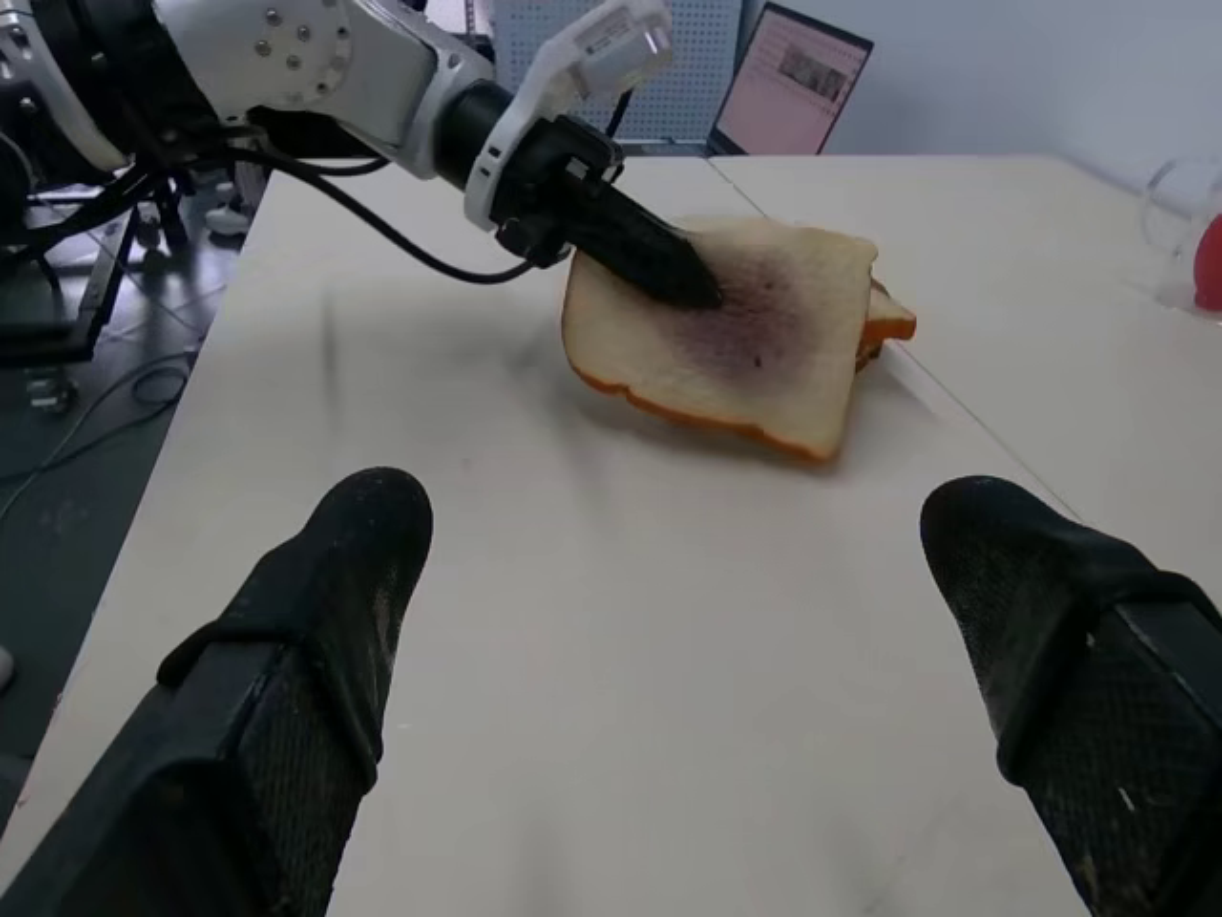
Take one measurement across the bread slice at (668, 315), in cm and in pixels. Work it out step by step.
Physical size ≈ 13.8 cm
Endpoints: (566, 295), (856, 353)
Size in the image = sqrt((856 - 566)^2 + (353 - 295)^2) = 296 px
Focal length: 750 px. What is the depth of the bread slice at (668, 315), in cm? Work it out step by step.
Depth = focal length * physical size / size in the image = 750 * 13.8 / 296 = 35.0 cm
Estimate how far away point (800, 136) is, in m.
1.02
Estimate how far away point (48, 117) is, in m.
0.28
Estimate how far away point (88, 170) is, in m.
0.29
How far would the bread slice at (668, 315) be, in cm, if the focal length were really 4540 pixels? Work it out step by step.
Depth = focal length * physical size / size in the image = 4540 * 13.8 / 296 = 211.7 cm
